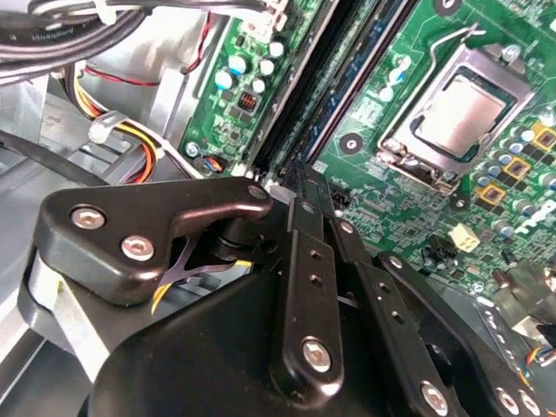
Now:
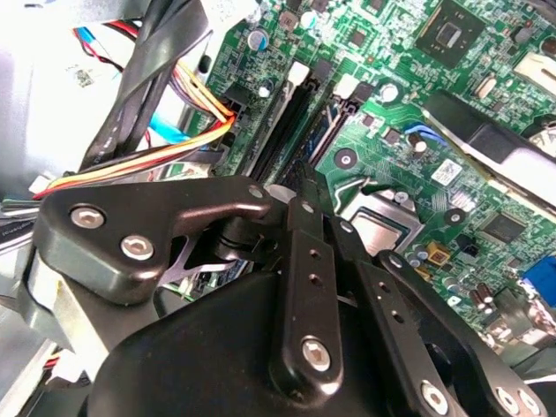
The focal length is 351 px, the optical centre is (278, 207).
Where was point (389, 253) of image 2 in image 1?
on the gripper
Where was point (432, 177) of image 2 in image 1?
[554, 24]
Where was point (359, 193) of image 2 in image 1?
[462, 45]
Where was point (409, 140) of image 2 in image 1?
out of view
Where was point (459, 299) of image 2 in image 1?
out of view
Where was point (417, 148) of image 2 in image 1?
out of view
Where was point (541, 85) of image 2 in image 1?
out of view
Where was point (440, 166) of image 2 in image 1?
out of view
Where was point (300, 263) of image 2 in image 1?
on the gripper
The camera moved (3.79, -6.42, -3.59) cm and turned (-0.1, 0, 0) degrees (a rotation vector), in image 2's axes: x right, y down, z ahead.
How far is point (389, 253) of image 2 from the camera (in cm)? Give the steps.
In image 1: it moves with the camera, so can't triangulate
Depth ≈ 12.8 cm
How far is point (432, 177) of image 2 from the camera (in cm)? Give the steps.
In image 1: (554, 24)
Lens distortion: small
Without the rotation = (554, 24) rotated by (0.1, 0, 0) degrees = (554, 23)
Shift in y = 23 − 177 = -154 px
Pixels from centre = 23 − 207 = -184 px
Depth = (focal length × move down − pixels from centre × move ahead) / shift = (351 × (-6.42) − (-184) × (-3.59)) / (-154) = (-2253.42 − 660.56) / (-154) = -2913.98 / (-154) = 18.9 cm
